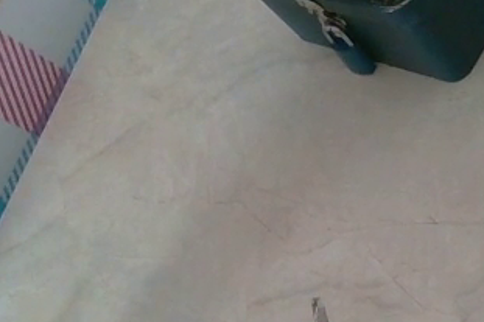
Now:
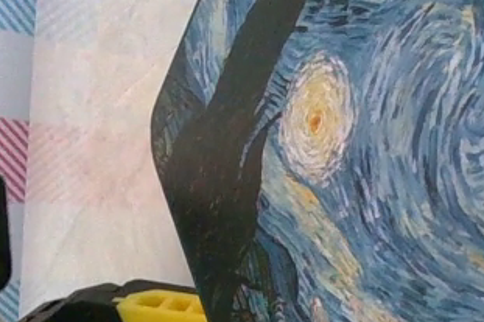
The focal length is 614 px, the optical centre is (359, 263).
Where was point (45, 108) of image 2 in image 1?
[108, 51]
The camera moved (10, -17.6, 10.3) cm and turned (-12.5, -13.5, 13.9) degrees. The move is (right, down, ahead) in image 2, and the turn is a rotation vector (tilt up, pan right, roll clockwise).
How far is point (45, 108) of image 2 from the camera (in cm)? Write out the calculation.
In image 1: (108, 51)
Lens distortion: small
Without the rotation = (108, 51) rotated by (12.5, 13.5, -13.9) degrees = (190, -36)
Parallax in x = 190 - 45 = 145 px
Pixels from centre = 190 - 359 = -169 px
Depth = (focal length × move right - pixels from centre × move ahead) / parallax = (614 × 10 - (-169) × 10.3) / 145 = (6140 - (-1740.7)) / 145 = 7880.7 / 145 = 54.3 cm
